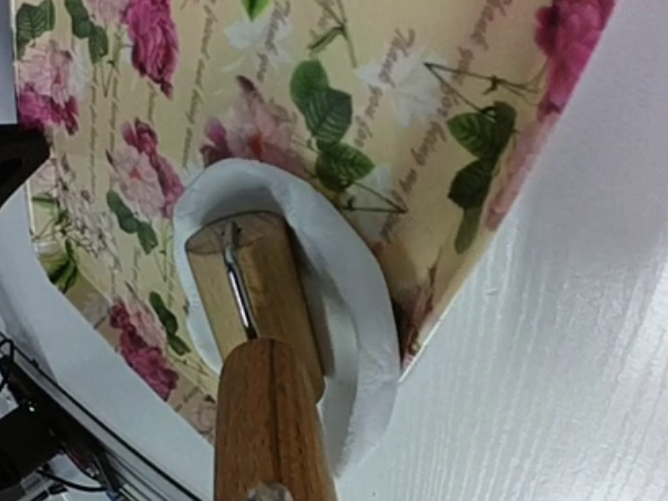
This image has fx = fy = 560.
Let me know the depth of point (570,243). -> 124 mm.
Given point (624,190) and point (471,266), return the one farther from the camera. -> Point (471,266).
From the camera's point of view, is point (637,79) more than 150 mm away? -> No.
How far do you reckon point (213,26) is from point (637,79)? -> 115 mm.
